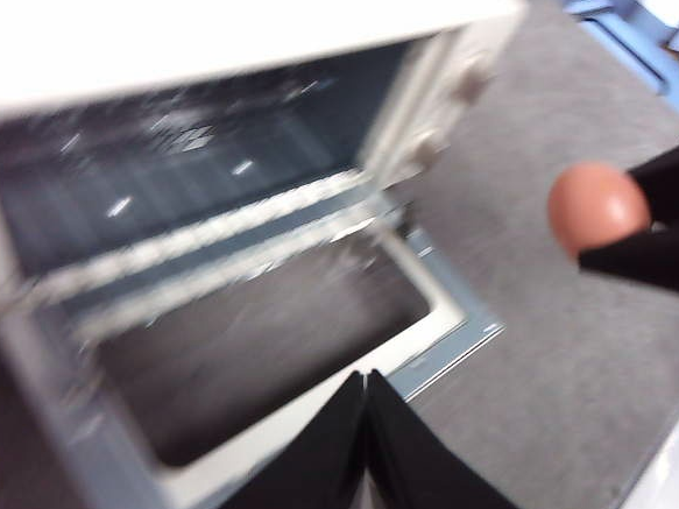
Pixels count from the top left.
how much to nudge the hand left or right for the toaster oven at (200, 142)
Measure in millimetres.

136 millimetres to the left, approximately.

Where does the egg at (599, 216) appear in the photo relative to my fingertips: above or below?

In the photo, the egg at (599, 216) is above the fingertips.

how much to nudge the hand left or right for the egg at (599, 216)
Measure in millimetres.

97 millimetres to the right, approximately.

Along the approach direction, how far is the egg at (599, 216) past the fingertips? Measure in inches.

About 4.3 inches.

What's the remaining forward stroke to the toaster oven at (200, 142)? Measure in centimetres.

The toaster oven at (200, 142): 33.4 centimetres.

